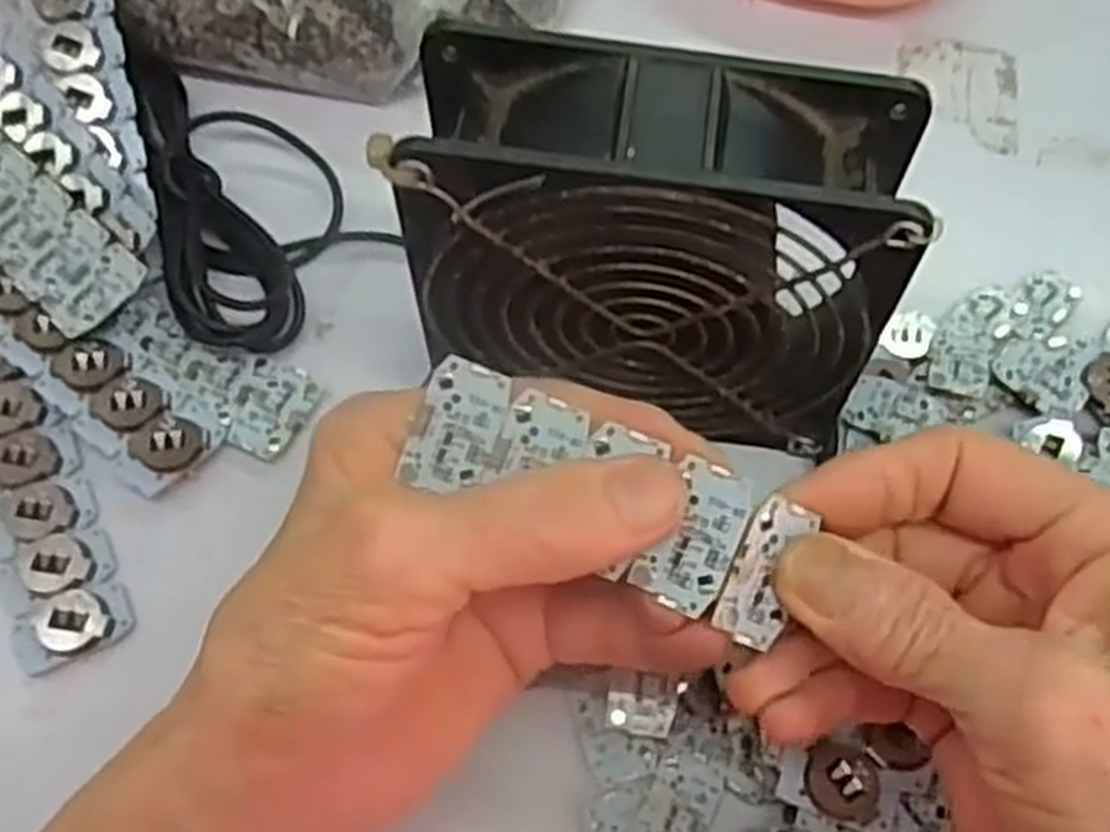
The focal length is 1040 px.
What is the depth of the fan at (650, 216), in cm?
27.4
